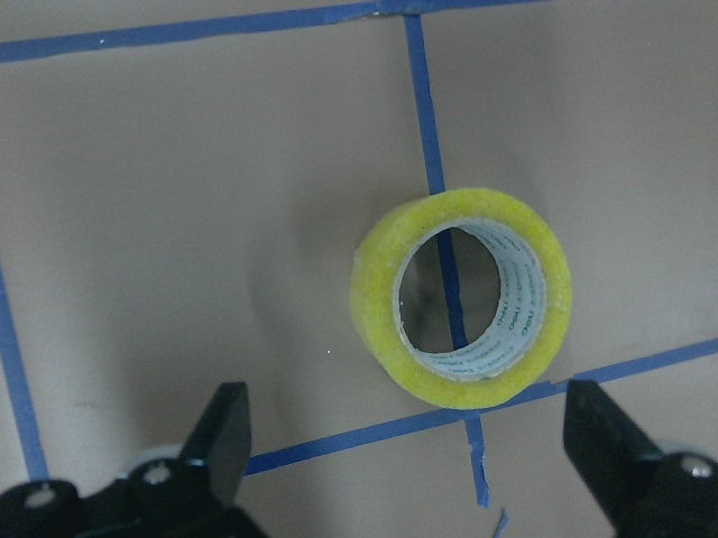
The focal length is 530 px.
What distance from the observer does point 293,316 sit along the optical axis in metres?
0.297

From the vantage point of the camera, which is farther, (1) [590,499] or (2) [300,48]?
(1) [590,499]

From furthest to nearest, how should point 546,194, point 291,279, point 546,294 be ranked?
point 546,194 → point 291,279 → point 546,294

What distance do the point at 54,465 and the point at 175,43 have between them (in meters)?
0.233

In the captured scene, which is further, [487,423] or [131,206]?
[487,423]

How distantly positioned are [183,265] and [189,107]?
0.277 feet

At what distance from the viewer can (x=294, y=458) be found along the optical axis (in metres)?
0.302

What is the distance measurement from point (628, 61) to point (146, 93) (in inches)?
11.24

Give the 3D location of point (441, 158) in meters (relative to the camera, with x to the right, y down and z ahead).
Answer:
(0.043, -0.064, 0.307)

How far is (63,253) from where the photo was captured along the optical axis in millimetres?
272

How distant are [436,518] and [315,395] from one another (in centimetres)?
11.0

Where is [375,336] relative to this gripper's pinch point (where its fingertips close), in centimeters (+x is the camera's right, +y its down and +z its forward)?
(-0.8, -0.5, 9.6)

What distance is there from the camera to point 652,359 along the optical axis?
342 millimetres

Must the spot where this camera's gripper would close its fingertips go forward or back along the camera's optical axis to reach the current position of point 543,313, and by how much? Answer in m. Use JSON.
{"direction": "forward", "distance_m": 0.114}

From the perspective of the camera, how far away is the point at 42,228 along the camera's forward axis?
0.884 feet

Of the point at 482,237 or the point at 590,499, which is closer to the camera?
the point at 482,237

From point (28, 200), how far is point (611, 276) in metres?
0.337

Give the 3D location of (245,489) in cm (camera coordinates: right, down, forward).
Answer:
(-7.0, 12.6, 29.8)

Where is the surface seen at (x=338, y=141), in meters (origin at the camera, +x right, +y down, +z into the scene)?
(-0.017, -0.071, 0.295)

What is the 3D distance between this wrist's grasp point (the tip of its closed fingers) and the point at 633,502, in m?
0.070

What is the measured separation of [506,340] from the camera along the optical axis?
0.292 m

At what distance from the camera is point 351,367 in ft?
1.000

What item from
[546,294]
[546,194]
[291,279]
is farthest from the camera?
[546,194]

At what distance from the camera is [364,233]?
0.301 m

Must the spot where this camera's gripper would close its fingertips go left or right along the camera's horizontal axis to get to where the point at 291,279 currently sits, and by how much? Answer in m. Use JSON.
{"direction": "left", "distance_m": 0.055}

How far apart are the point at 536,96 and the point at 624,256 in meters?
0.115

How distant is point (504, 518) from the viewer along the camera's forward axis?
33.0 cm
